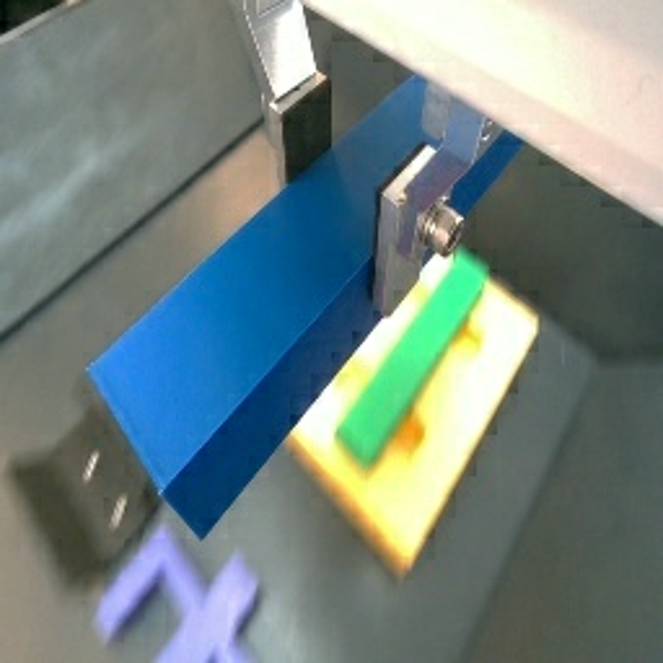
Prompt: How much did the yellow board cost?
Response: I can't tell the yellow board's price from a photo.

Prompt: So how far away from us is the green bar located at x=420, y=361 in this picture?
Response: 369 millimeters

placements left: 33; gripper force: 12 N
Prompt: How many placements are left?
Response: 33 placements

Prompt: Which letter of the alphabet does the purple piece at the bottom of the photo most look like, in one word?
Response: X

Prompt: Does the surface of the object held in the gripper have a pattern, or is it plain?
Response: Its surface is plain, with no pattern on it.

